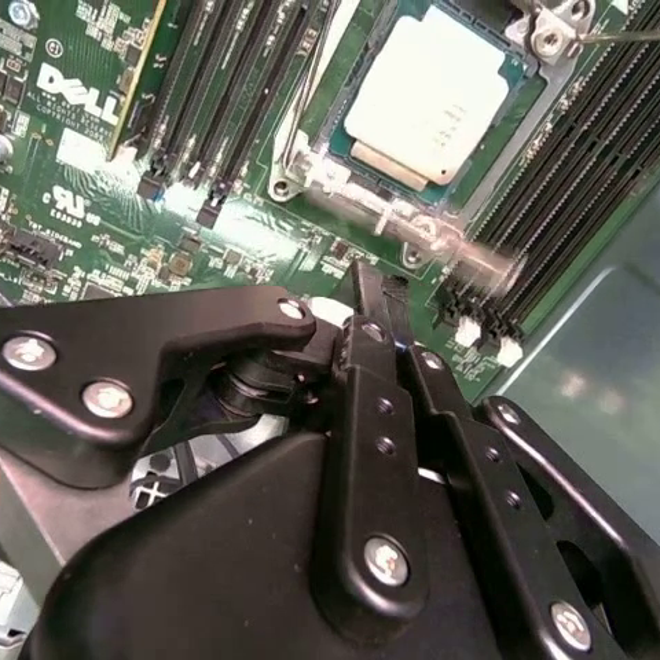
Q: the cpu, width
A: 4.2 cm
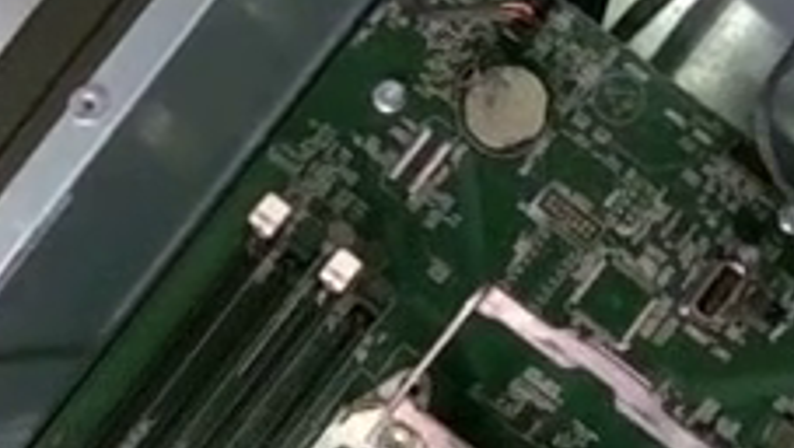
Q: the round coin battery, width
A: 2.1 cm
